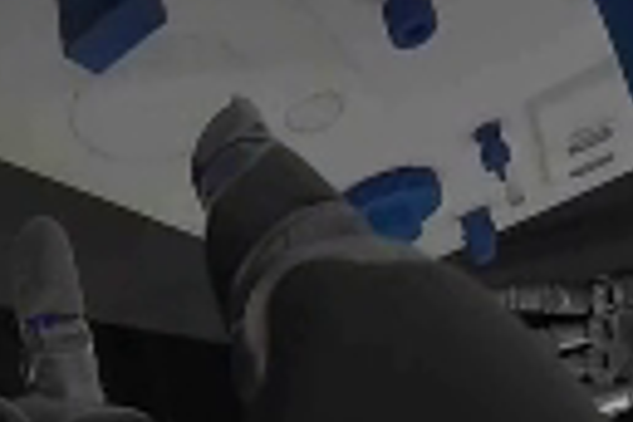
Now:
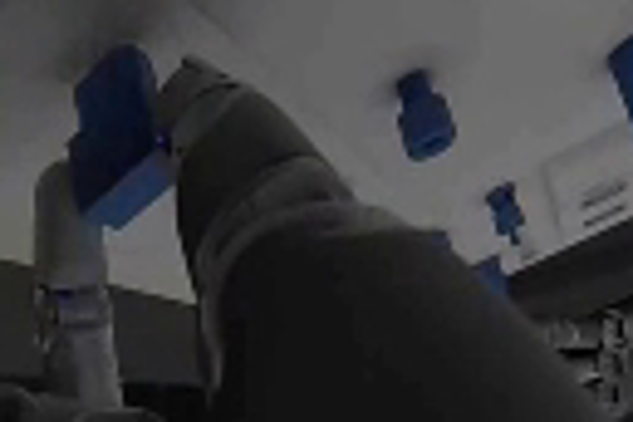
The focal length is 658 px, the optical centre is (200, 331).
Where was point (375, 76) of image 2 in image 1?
out of view
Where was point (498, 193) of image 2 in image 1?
[485, 130]
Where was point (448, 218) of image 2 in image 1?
[440, 155]
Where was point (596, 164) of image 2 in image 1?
[581, 103]
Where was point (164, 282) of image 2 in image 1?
[159, 201]
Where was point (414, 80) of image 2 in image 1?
out of view
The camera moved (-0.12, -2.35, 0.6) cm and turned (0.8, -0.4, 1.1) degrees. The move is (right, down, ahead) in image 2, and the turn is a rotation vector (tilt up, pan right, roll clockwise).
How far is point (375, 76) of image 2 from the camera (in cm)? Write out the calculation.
Match in image 1: out of view, so can't triangulate
Estimated depth ≈ 14.5 cm
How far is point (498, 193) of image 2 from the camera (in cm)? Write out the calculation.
Match in image 1: (485, 130)
Lens distortion: too large to triangulate
Estimated depth ≈ 26.9 cm
